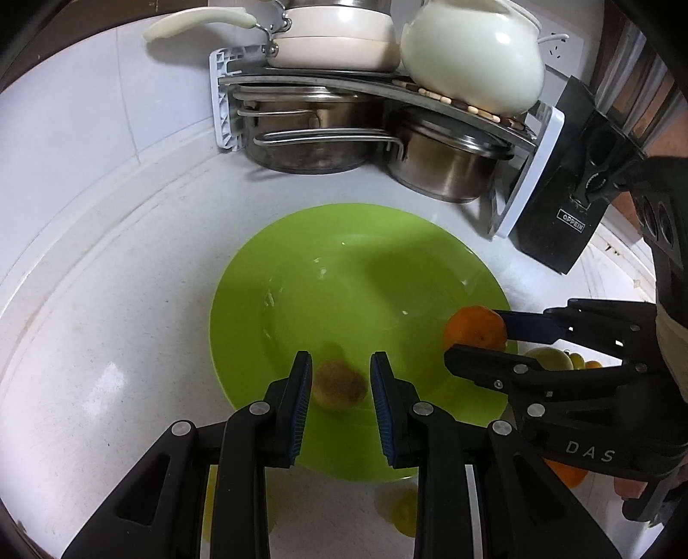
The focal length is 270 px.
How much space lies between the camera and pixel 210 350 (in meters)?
0.140

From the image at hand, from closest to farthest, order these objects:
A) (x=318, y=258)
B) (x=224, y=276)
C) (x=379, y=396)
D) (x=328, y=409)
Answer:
(x=379, y=396), (x=328, y=409), (x=224, y=276), (x=318, y=258)

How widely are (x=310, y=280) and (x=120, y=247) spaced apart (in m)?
0.218

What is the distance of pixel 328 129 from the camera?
0.792 feet

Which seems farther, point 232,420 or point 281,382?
point 281,382

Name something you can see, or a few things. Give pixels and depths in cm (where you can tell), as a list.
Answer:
- blurred brown fruit (336, 383): 13.9 cm
- orange (474, 328): 13.1 cm
- black knife block (576, 205)
- lime green plate (378, 275): 20.7 cm
- pot rack (365, 87): 19.3 cm

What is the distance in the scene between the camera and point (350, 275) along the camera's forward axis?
0.671 ft

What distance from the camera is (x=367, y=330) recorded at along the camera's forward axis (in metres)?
0.177

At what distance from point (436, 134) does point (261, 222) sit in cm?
20.7

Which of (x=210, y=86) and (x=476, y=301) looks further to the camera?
(x=210, y=86)

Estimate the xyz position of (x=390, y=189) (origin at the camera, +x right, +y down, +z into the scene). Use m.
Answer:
(0.059, -0.123, 0.299)

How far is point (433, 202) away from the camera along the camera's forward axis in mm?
294

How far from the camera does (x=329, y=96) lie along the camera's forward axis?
0.214 m

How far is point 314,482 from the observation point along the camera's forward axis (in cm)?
11.9

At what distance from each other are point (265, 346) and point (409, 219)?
0.166 meters

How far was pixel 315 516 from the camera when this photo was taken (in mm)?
106

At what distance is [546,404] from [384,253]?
0.174 metres

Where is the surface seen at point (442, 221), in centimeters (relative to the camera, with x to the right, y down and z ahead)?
(11.3, -7.8, 27.2)
